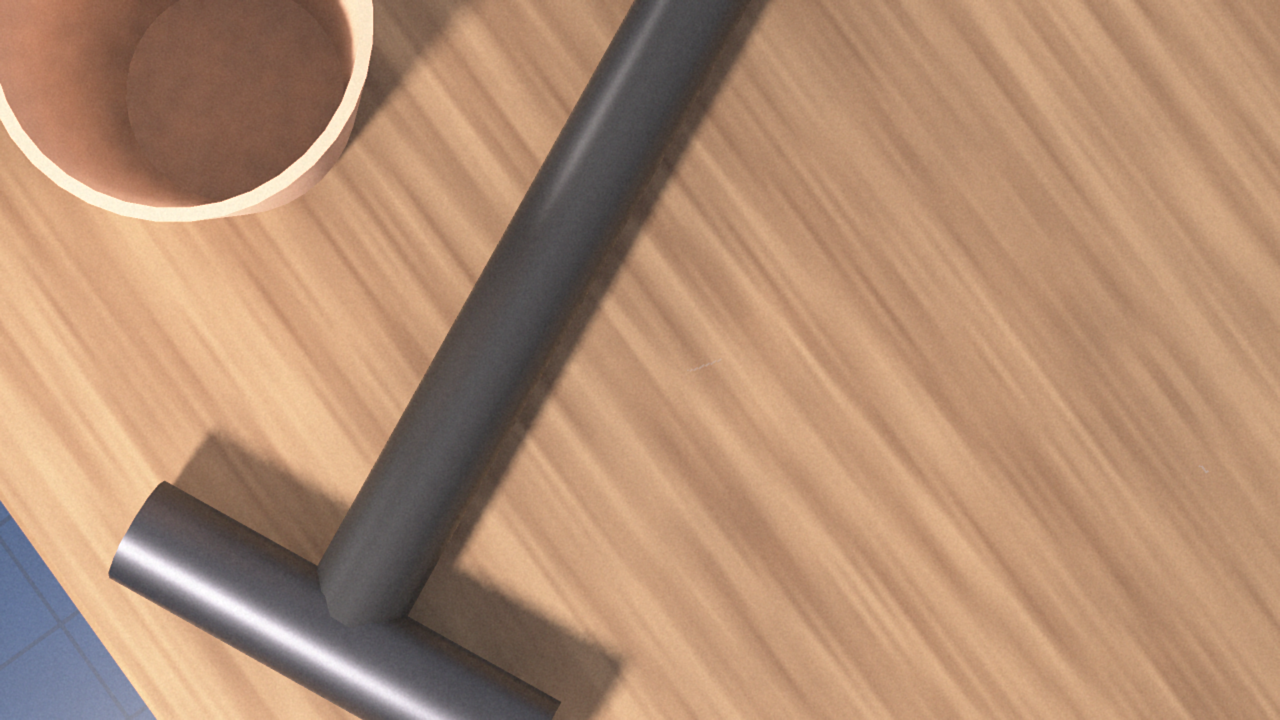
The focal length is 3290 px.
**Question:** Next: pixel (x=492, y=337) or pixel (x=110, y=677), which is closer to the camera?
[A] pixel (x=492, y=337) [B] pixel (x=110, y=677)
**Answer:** [A] pixel (x=492, y=337)

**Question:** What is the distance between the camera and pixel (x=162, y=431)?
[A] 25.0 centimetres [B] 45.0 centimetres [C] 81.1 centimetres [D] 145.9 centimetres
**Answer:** [C] 81.1 centimetres

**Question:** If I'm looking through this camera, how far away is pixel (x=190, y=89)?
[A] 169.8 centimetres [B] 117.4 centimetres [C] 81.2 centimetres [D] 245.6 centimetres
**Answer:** [C] 81.2 centimetres

